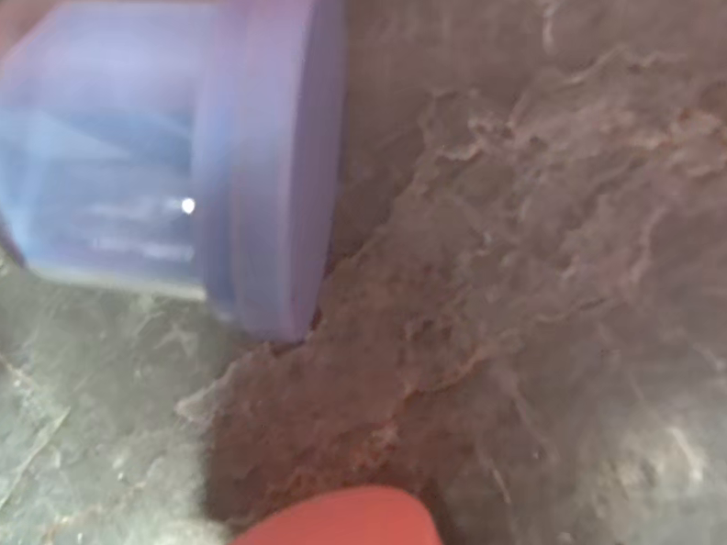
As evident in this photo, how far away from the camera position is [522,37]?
0.314ft

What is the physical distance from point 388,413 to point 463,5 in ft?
0.203

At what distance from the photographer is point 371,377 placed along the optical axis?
0.342 feet

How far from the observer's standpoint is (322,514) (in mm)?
97

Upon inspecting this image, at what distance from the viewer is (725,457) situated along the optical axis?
0.337 feet

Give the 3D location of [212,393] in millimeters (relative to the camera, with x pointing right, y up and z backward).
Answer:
(-27, -20, -106)

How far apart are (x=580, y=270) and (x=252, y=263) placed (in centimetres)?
5.8

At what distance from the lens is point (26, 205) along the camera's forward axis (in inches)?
2.80

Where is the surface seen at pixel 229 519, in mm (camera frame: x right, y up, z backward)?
(-24, -41, -109)

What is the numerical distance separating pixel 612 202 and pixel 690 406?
0.033m

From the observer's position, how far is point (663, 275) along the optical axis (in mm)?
100

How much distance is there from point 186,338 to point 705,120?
3.47 inches

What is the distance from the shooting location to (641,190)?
98 millimetres

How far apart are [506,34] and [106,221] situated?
64mm

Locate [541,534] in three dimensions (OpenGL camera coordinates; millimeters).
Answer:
(29, -41, -106)

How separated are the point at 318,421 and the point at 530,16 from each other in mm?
69

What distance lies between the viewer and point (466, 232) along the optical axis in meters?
0.100

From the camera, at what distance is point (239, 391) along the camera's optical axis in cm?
10.6
